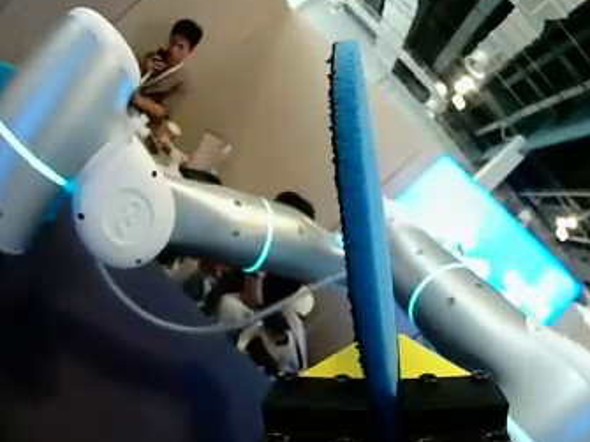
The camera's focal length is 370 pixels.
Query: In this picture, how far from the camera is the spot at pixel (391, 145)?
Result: ~2.2m
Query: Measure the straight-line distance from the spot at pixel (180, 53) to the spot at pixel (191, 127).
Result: ~0.5m
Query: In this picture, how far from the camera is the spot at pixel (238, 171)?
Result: ~2.3m
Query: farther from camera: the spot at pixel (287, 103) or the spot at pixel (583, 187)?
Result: the spot at pixel (583, 187)
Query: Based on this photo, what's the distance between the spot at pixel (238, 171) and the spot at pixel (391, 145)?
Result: ~1.0m
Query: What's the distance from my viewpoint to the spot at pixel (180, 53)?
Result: ~2.1m
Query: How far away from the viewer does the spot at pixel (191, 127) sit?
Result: ~2.4m
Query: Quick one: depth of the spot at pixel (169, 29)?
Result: ~2.2m
